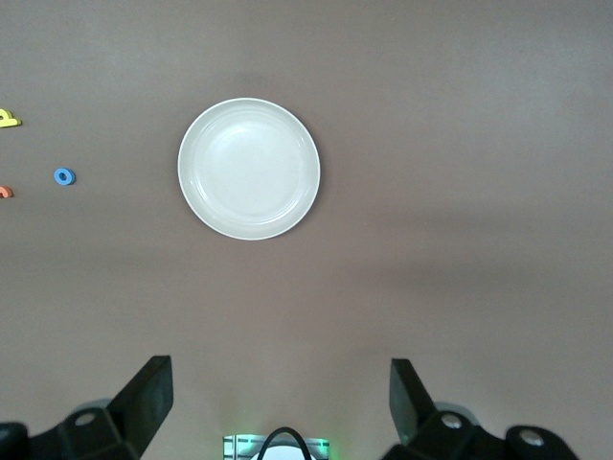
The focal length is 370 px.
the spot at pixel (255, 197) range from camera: 55 centimeters
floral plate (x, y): No floral plate in this image
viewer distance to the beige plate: 54 centimeters
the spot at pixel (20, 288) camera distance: 59 centimeters
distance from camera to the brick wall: Not in view
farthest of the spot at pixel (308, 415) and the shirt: Not in this picture
